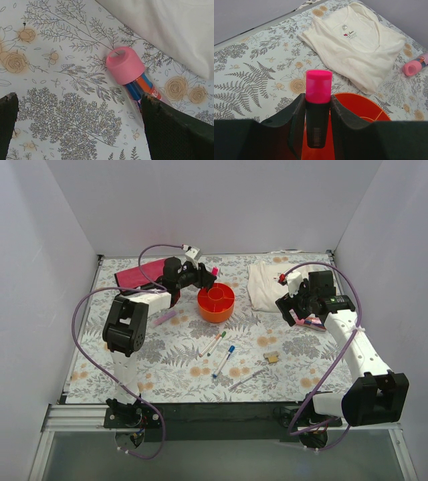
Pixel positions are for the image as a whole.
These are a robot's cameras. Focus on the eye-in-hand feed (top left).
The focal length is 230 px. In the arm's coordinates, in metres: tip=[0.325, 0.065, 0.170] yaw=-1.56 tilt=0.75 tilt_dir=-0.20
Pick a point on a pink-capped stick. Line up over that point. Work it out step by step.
Pink-capped stick: at (125, 65)
Spot straight below the gripper: (57, 67)
Offset right in the image ≈ 0.079 m
Offset up in the image ≈ 0.006 m
Image right, in the arm's axes = (cos(yaw), sin(yaw)) = (cos(-1.56), sin(-1.56)) = (0.011, -1.000)
Image up, in the arm's axes = (-sin(yaw), cos(yaw)) = (1.000, 0.011)
Move = offset right × image right + offset up × image up = 0.079 × (0.011, -1.000) + 0.006 × (1.000, 0.011) = (0.007, -0.079) m
Target = tip + move = (0.325, 0.065) + (0.007, -0.079) = (0.332, -0.014) m
Length of the move = √(0.007² + (-0.079)²) = 0.079 m
Lined up before moving (within 0.02 m)? 0.079 ≥ 0.02, so no
